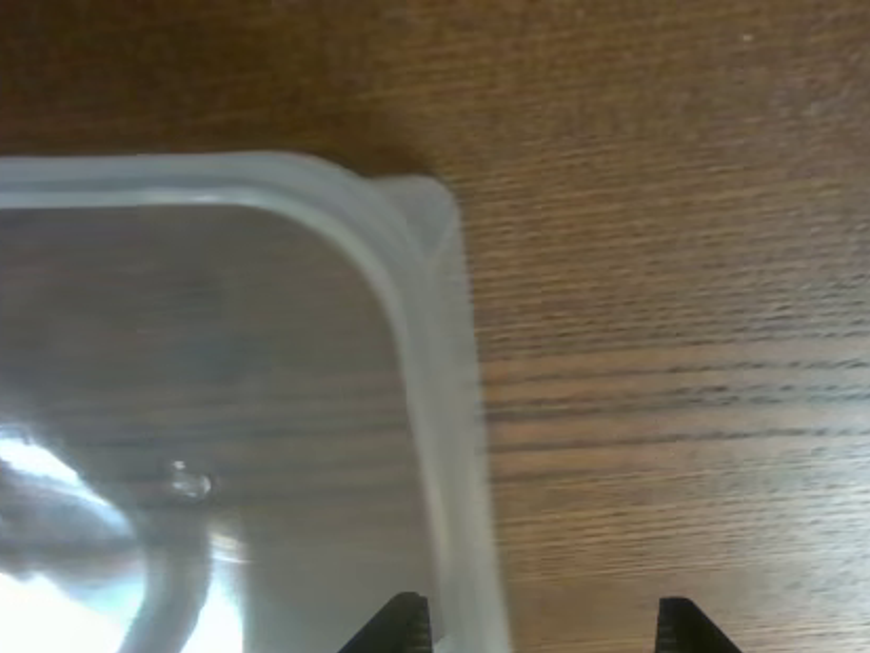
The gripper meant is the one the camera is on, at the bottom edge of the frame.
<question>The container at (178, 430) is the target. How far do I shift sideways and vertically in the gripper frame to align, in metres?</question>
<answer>Left by 0.102 m / down by 0.023 m</answer>
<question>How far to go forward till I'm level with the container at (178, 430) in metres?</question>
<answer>Roughly 0.096 m</answer>
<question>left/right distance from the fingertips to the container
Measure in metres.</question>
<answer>Left by 0.102 m</answer>
